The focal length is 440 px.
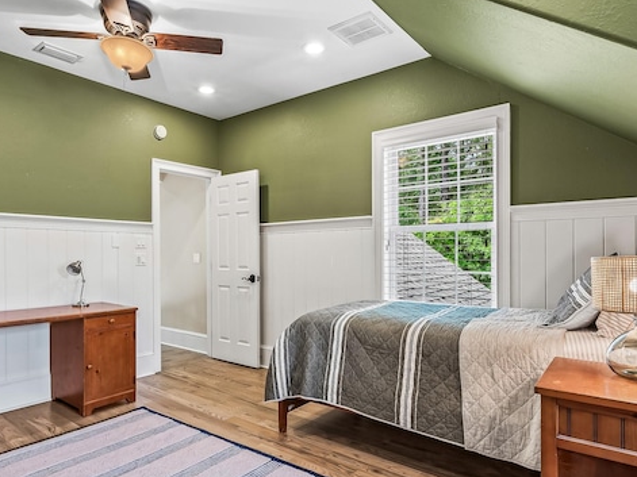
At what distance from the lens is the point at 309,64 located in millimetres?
3688

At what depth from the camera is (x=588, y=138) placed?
3008 mm

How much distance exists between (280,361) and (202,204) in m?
2.88

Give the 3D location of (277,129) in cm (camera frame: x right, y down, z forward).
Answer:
(-43, -114, 459)

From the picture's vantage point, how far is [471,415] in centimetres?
216

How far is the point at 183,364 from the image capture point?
459 centimetres

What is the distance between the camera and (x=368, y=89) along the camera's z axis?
13.1ft

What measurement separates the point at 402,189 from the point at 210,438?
2.44m

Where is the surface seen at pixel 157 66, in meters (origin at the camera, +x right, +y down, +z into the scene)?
(-1.34, -1.42, 3.64)

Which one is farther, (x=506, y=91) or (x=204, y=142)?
(x=204, y=142)

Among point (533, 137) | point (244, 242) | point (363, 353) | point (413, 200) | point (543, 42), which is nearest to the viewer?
point (543, 42)

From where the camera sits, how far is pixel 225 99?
14.6 feet

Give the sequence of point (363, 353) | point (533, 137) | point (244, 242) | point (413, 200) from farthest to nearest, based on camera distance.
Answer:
point (244, 242) > point (413, 200) > point (533, 137) > point (363, 353)

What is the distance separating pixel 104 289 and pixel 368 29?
10.2 feet

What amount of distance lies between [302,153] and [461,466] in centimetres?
305

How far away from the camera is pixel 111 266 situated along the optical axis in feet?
13.1

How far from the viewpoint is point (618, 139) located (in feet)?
9.54

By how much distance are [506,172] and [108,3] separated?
2770 mm

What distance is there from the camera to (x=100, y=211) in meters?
3.94

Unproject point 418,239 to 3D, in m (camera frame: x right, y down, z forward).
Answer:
(0.84, 0.01, 3.74)

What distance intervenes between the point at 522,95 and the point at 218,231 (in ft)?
10.3

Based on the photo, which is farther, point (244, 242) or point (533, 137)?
point (244, 242)

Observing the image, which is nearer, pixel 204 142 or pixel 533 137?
pixel 533 137
